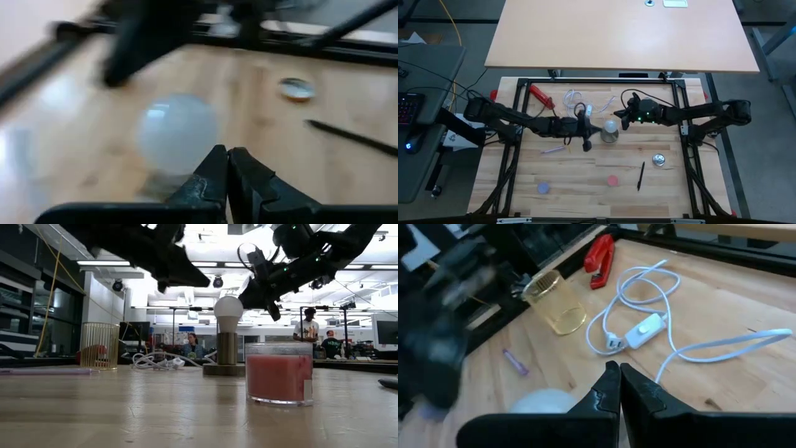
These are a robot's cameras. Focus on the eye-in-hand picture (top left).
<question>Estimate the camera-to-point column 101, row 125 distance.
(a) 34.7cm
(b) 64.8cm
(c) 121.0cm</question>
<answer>a</answer>
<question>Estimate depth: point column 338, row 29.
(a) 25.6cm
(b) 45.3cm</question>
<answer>b</answer>
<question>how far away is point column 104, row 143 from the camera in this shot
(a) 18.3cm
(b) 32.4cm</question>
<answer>b</answer>
